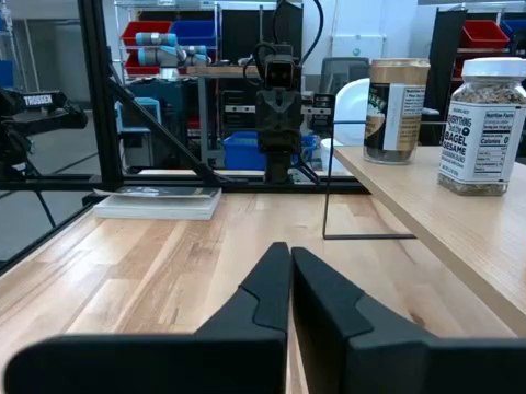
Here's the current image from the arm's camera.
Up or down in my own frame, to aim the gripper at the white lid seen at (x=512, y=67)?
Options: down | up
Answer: up
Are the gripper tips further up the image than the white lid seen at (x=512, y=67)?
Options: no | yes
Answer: no
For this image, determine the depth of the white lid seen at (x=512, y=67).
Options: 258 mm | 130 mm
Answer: 258 mm
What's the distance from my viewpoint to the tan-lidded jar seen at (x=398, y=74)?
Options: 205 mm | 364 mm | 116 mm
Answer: 364 mm
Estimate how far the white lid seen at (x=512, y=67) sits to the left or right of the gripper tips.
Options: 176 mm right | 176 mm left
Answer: 176 mm right
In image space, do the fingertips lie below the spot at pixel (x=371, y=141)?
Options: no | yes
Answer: yes
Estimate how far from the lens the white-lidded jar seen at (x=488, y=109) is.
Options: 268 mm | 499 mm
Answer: 268 mm
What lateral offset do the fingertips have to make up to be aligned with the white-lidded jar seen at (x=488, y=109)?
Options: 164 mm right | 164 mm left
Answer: 164 mm right
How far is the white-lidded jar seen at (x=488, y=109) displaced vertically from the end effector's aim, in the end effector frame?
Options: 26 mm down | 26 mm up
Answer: 26 mm up
